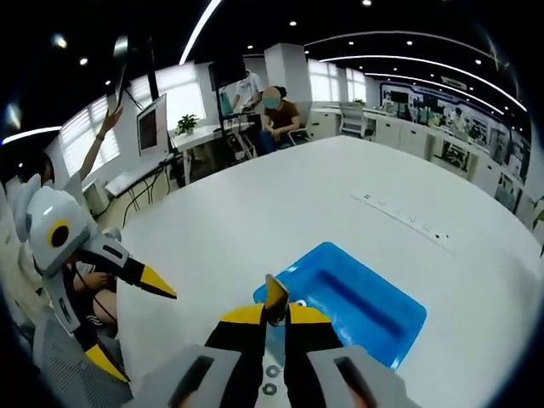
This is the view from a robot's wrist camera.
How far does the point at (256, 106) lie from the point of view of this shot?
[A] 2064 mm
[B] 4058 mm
[A]
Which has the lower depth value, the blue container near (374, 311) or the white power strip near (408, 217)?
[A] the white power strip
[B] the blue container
[B]
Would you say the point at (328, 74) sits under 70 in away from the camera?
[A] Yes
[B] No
[B]
